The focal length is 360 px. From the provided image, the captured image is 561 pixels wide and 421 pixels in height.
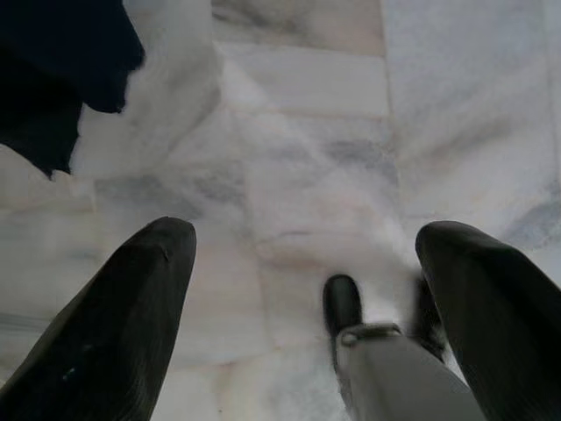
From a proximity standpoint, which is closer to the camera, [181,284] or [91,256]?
[181,284]

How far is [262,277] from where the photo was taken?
60.0 centimetres

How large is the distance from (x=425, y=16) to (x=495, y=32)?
0.449 ft

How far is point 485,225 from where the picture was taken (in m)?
0.638

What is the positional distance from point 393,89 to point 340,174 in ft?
0.595

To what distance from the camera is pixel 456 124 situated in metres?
0.638

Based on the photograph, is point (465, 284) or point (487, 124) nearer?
point (465, 284)

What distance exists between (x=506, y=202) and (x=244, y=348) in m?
0.533

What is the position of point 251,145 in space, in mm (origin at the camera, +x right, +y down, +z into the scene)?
(-58, -107, 605)

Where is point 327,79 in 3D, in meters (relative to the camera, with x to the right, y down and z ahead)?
(0.074, -0.224, 0.617)

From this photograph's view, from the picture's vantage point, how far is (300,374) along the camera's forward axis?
0.602 meters

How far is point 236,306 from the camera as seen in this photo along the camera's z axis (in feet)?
1.948

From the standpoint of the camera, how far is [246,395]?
1.945ft

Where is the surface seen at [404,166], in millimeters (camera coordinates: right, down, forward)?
(211, -74, 626)

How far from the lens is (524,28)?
0.658 m

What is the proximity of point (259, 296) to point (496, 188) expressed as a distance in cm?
46.7

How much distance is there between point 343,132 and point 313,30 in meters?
0.185

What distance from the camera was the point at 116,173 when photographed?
583 millimetres

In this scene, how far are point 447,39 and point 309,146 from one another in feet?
1.057

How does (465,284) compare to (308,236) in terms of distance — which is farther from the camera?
(308,236)

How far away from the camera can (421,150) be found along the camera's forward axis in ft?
2.067
